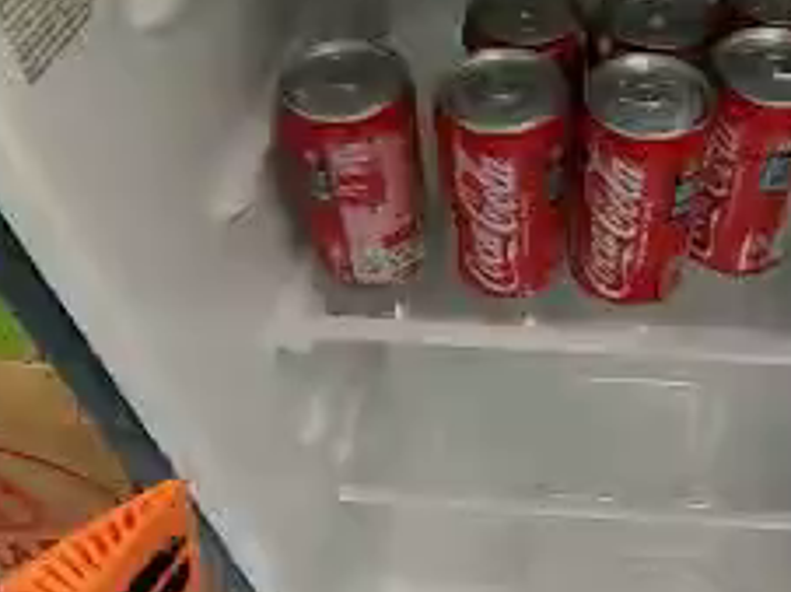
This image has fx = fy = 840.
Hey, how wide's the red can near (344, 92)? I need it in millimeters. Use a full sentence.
To fit around the red can near (344, 92), the fingers should spread 57 millimeters.
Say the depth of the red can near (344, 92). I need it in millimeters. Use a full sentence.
Looking through the camera, the red can near (344, 92) is about 336 millimeters away.
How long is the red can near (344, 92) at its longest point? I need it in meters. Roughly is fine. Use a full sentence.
Tip to tip, the red can near (344, 92) measures about 0.11 meters.
